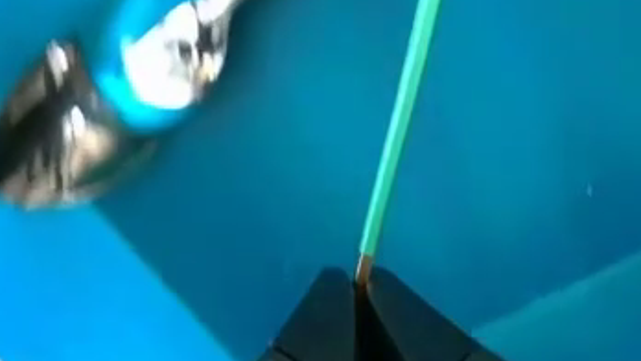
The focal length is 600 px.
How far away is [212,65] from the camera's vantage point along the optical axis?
16.8 cm

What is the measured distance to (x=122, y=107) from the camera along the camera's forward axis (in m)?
0.172

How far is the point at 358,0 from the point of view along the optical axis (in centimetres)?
17.6

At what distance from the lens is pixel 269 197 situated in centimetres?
20.6

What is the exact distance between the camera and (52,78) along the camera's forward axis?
167 mm

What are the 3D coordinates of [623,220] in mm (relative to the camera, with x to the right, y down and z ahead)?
(98, 13, 197)

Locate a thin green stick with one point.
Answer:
(415, 54)

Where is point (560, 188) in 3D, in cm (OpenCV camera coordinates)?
(7.7, 0.3, 19.5)

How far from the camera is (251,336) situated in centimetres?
22.8

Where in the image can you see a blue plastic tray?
(590, 70)

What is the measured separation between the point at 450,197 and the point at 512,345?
6.0 centimetres

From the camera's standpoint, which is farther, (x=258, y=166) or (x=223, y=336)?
(x=223, y=336)

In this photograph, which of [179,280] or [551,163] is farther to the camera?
[179,280]

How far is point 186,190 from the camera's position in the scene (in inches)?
8.14

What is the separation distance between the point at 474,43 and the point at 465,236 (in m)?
0.065

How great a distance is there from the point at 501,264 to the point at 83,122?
14.4 cm

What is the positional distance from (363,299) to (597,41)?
12.7cm

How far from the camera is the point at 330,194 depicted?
204 millimetres

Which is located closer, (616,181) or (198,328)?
(616,181)
